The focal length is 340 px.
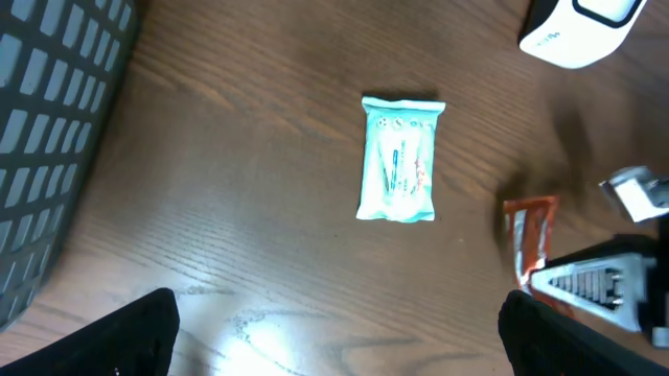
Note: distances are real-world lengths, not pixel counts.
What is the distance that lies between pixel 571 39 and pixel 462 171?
7.09 inches

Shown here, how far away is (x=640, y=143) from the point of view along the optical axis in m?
0.45

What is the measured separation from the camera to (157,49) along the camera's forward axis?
0.33 m

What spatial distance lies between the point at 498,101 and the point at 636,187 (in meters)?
0.18

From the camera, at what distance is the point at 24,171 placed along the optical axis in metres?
0.22

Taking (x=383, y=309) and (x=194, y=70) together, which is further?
(x=383, y=309)

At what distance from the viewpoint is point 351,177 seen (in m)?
0.38

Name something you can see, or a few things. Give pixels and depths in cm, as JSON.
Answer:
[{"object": "packet", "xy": [530, 235], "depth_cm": 33.0}, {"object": "scanner", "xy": [580, 25], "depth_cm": 34.6}]

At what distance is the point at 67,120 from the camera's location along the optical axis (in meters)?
0.25

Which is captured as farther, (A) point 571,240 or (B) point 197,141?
(A) point 571,240

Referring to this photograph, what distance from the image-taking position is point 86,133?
0.959ft

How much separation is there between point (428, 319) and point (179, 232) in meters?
0.30

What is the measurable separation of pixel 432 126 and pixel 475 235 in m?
0.15

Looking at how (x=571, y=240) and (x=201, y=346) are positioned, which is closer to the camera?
(x=201, y=346)

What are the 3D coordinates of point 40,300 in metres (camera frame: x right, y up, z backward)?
(-0.289, -0.109, -0.327)

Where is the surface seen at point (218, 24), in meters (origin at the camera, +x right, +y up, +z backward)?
(-0.119, 0.166, -0.341)

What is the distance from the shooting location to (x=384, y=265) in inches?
15.40

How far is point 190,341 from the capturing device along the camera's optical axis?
35.7 centimetres
